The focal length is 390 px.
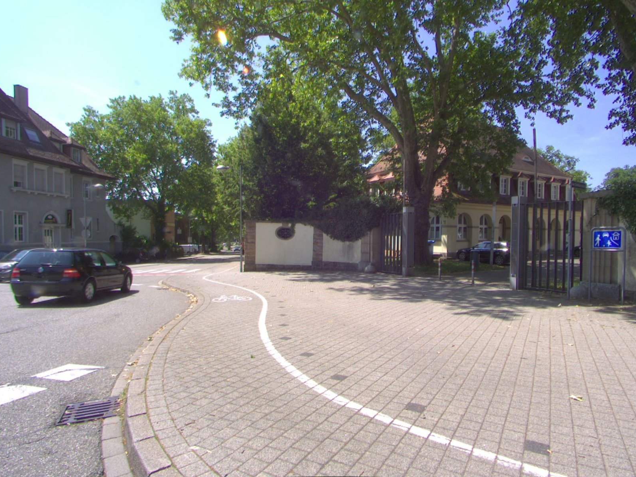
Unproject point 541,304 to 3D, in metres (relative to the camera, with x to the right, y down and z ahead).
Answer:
(5.68, 1.61, 9.67)

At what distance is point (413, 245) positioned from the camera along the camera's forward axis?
17.4 meters

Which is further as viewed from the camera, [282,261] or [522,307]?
[282,261]

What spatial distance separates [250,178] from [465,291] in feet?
52.4

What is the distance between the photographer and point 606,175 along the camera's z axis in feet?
160

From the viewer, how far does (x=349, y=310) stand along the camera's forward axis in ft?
28.4

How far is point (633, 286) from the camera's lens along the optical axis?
32.1 feet

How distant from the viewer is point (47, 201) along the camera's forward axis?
33.0m

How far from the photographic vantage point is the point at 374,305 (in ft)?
30.8

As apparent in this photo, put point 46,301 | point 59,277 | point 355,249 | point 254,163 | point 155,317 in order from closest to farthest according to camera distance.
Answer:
point 155,317 → point 59,277 → point 46,301 → point 355,249 → point 254,163

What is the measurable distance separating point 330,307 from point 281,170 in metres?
14.2

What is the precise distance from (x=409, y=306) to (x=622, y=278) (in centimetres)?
591

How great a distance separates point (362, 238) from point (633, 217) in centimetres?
1151

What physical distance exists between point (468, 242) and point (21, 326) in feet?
91.7

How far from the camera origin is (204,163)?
164 ft

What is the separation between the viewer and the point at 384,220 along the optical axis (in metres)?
18.8

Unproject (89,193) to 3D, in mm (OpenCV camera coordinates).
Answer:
(-22799, -4280, 40054)

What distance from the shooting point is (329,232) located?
21.3 m

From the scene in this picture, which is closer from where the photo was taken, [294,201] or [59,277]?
[59,277]

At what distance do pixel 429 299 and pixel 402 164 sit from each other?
11.6m

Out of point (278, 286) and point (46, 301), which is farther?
point (278, 286)

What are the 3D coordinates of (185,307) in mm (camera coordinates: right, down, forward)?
(-3304, 1668, 9887)

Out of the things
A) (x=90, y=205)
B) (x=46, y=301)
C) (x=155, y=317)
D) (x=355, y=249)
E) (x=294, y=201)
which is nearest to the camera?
(x=155, y=317)
